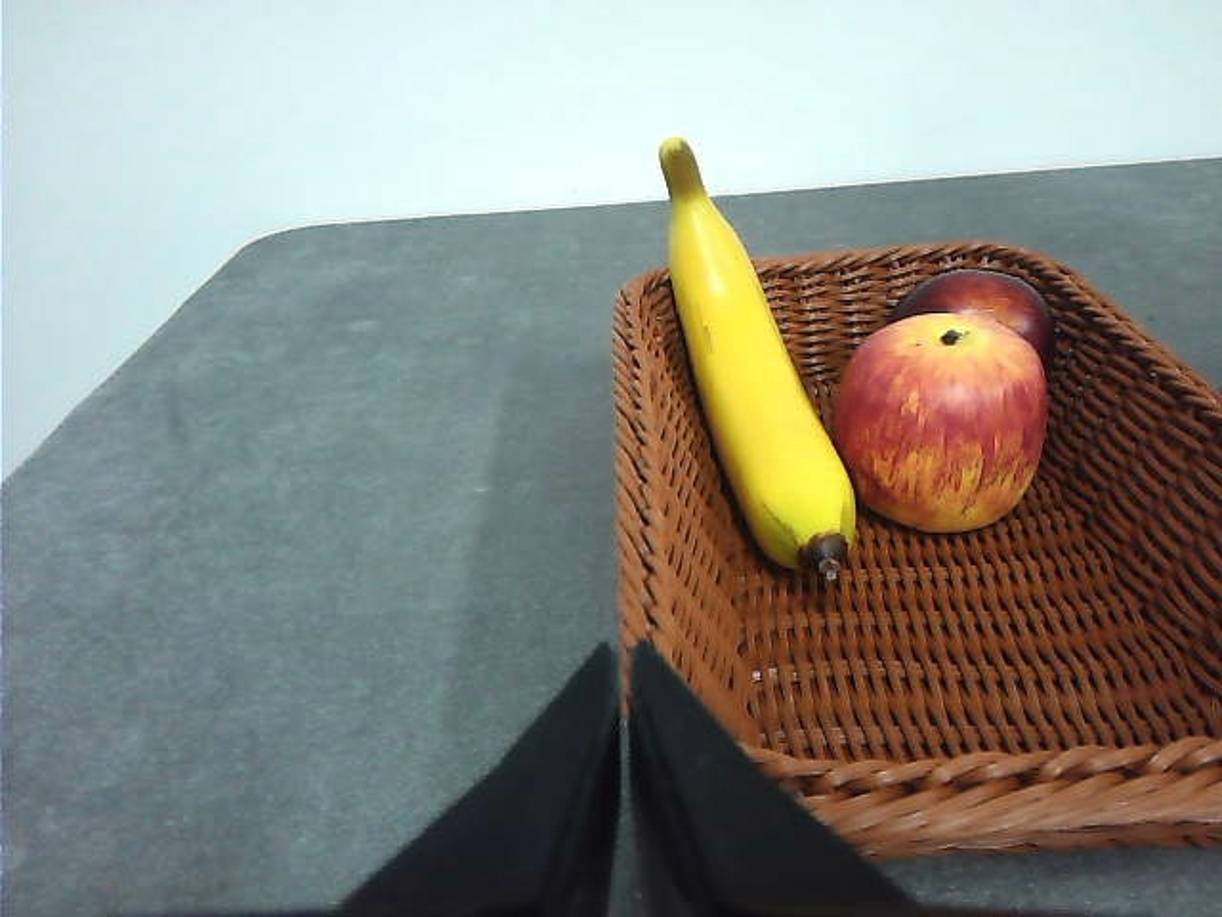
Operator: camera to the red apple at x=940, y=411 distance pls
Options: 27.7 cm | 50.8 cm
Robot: 27.7 cm
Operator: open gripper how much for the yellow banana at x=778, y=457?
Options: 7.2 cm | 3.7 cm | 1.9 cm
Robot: 3.7 cm
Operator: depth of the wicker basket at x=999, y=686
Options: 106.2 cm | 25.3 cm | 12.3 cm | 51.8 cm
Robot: 25.3 cm
